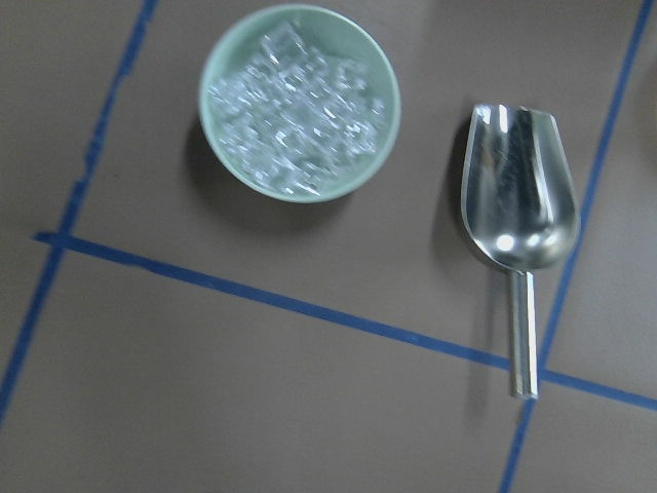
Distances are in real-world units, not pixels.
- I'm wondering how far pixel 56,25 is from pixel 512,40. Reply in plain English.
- The segment joining pixel 512,40 and pixel 56,25 has a length of 14.4 inches.
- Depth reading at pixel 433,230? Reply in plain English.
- Looking through the camera, pixel 433,230 is about 15.6 inches away.
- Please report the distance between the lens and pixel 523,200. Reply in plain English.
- Judging by eye, pixel 523,200 is 14.9 inches from the camera.
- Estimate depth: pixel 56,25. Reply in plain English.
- Looking through the camera, pixel 56,25 is about 13.6 inches away.
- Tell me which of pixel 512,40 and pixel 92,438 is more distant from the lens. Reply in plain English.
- Of the two, pixel 512,40 and pixel 92,438, the farther is pixel 512,40.
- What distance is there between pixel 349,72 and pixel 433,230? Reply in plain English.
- As the crow flies, pixel 349,72 to pixel 433,230 is 5.7 inches.
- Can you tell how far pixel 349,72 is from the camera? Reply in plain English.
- Pixel 349,72 lies at roughly 13.5 inches from the camera.
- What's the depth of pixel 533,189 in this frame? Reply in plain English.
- Pixel 533,189 is at a depth of 14.9 inches.
